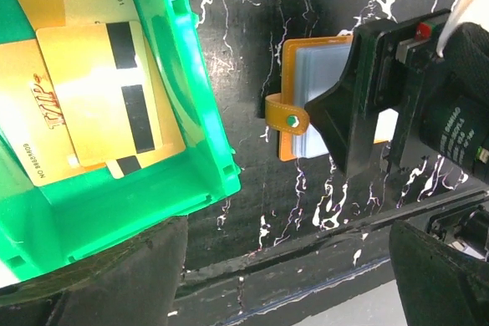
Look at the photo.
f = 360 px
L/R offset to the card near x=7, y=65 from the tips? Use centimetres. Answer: 15.0 centimetres left, roughly.
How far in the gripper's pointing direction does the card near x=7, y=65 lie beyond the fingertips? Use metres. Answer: Something like 0.087 metres.
